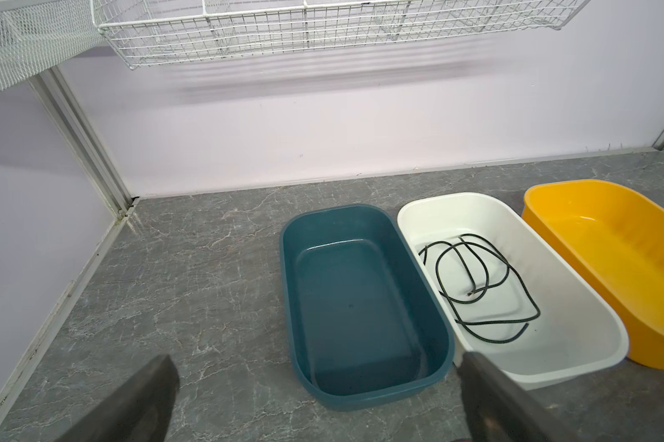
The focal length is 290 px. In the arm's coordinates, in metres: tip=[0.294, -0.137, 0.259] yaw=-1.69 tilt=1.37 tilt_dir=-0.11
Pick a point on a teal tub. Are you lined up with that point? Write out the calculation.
Teal tub: pixel (357, 311)
Going straight down, the gripper lands: below the picture
Error right in the picture ≈ 0.052 m
Error up in the picture ≈ 0.175 m
Picture right, in the arm's axes = (cos(yaw), sin(yaw)) = (cos(-1.69), sin(-1.69)) = (-0.119, -0.993)
Picture up, in the arm's axes = (-sin(yaw), cos(yaw)) = (0.993, -0.119)
Move = error right · picture right + error up · picture up = 0.052 · (-0.119, -0.993) + 0.175 · (0.993, -0.119) = (0.168, -0.072) m
New position = tip + move = (0.294, -0.137) + (0.168, -0.072) = (0.462, -0.209) m
Distance to move = √(0.168² + (-0.072)²) = 0.183 m
Lined up (within 0.02 m)? 0.183 ≥ 0.02, so no
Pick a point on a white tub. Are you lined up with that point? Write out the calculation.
White tub: pixel (568, 303)
Going straight down, the gripper lands: below the picture
Error right in the picture ≈ 0.288 m
Error up in the picture ≈ 0.150 m
Picture right, in the arm's axes = (cos(yaw), sin(yaw)) = (cos(-1.69), sin(-1.69)) = (-0.119, -0.993)
Picture up, in the arm's axes = (-sin(yaw), cos(yaw)) = (0.993, -0.119)
Move = error right · picture right + error up · picture up = 0.288 · (-0.119, -0.993) + 0.150 · (0.993, -0.119) = (0.115, -0.304) m
New position = tip + move = (0.294, -0.137) + (0.115, -0.304) = (0.409, -0.441) m
Distance to move = √(0.115² + (-0.304)²) = 0.325 m
Lined up (within 0.02 m)? 0.325 ≥ 0.02, so no
